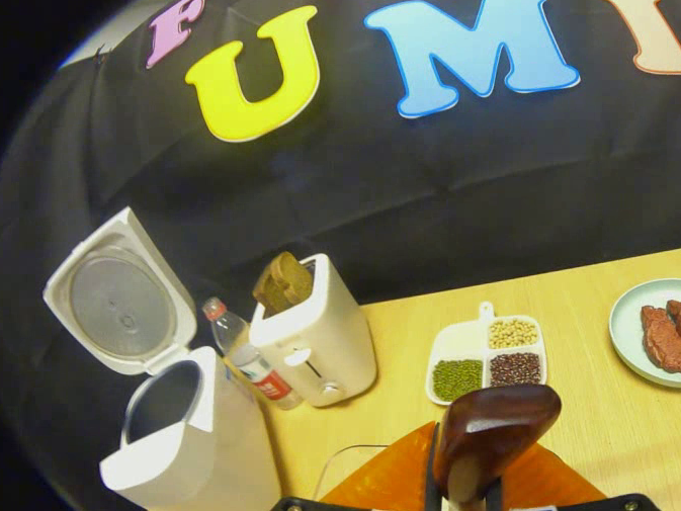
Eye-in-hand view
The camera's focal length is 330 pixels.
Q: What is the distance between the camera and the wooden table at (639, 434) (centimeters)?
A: 16.6 cm.
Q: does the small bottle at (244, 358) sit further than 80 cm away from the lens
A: No.
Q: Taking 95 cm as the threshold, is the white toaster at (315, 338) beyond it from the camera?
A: No.
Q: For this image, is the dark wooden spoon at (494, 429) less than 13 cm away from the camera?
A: Yes.
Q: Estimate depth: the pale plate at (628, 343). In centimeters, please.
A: 25.8 cm.
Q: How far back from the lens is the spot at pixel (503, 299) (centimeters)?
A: 47.2 cm.
